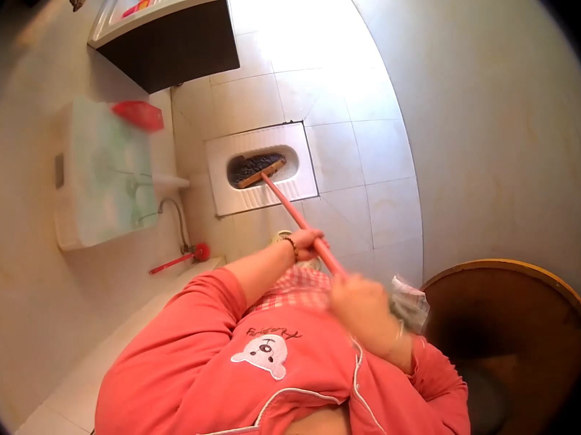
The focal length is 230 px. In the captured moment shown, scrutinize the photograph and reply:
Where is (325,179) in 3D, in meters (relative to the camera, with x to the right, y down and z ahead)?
(0.205, -0.227, 1.307)

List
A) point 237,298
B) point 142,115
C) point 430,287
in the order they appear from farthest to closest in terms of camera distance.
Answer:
point 430,287 → point 142,115 → point 237,298

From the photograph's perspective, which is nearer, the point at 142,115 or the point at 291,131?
the point at 142,115

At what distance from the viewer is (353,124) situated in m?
1.292

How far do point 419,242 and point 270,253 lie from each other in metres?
1.355

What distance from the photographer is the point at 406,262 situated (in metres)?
1.391

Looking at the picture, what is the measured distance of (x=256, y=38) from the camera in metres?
1.160

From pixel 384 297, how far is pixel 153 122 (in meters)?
0.878

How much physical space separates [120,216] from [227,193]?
2.748 feet

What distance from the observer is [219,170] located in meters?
1.281

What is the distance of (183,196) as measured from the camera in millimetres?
1264

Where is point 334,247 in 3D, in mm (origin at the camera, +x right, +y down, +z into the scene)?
(271, 188, 1367)

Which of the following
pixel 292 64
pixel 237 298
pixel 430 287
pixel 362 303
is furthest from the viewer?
pixel 292 64

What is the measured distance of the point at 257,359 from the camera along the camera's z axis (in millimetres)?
162

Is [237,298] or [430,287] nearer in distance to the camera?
[237,298]

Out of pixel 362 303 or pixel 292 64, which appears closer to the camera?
pixel 362 303

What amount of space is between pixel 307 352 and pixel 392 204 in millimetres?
1344

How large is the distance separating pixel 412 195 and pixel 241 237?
1.154 m

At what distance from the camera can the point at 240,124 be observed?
125.3cm

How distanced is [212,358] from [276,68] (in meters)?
1.505

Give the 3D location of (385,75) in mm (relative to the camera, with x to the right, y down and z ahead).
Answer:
(691, -1002, 1257)

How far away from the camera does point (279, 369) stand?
0.163 metres

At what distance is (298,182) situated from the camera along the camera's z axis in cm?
130.6
